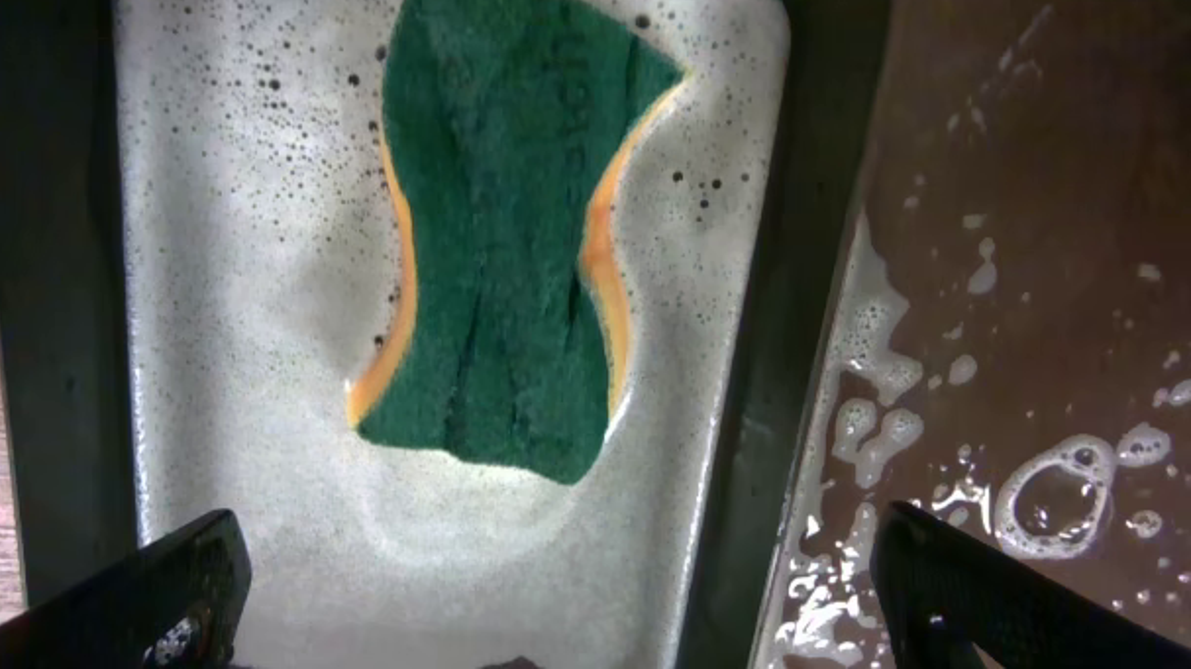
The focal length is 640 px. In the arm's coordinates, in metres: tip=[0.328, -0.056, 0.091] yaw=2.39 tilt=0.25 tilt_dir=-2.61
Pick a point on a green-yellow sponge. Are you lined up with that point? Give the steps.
Green-yellow sponge: pixel (505, 218)
Where the gripper would land: (542, 388)
Offset right in the picture ~ -0.009 m
Offset up in the picture ~ 0.043 m
Picture right, in the arm's axes = (cos(yaw), sin(yaw)) = (cos(2.39), sin(2.39)) = (-0.731, 0.683)
Picture up, in the arm's axes = (-sin(yaw), cos(yaw)) = (-0.683, -0.731)
Move = offset right * picture right + offset up * picture up = -0.009 * (-0.731, 0.683) + 0.043 * (-0.683, -0.731) = (-0.023, -0.038) m
New position = tip + move = (0.328, -0.056) + (-0.023, -0.038) = (0.305, -0.094) m
Length of the move = sqrt((-0.023)**2 + (-0.038)**2) = 0.044 m
Lined up (within 0.02 m)? 0.044 >= 0.02, so no
